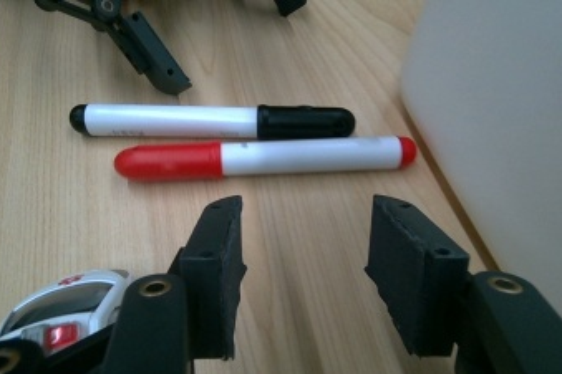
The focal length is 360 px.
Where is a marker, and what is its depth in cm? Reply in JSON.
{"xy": [198, 161], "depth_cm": 16.0}
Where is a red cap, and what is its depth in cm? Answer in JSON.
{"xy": [146, 163], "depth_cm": 15.8}
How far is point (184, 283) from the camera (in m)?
0.071
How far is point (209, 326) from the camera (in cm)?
7.4
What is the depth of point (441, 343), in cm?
7.6
